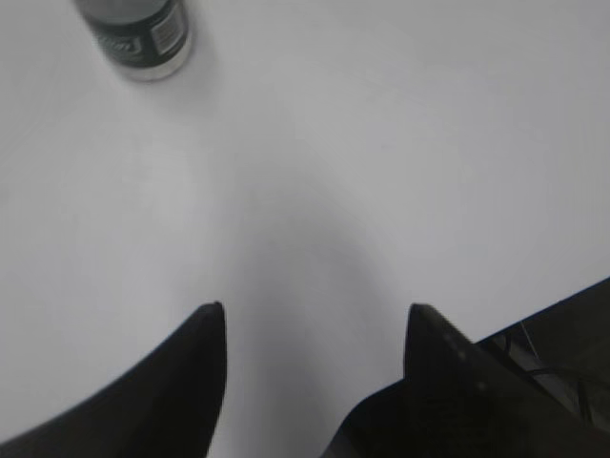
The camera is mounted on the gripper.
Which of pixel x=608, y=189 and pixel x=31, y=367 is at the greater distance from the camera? The farther one is pixel x=608, y=189.
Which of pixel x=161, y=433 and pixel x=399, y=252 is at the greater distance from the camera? The farther one is pixel x=399, y=252.
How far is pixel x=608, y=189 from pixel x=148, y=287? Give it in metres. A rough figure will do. Straight line: 0.33 m.
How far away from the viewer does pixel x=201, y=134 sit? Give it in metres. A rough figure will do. 0.31 m from the camera.
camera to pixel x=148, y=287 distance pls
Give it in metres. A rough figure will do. I'd say 0.30 m.
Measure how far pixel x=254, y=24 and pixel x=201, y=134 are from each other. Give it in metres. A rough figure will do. That's roughly 0.09 m.
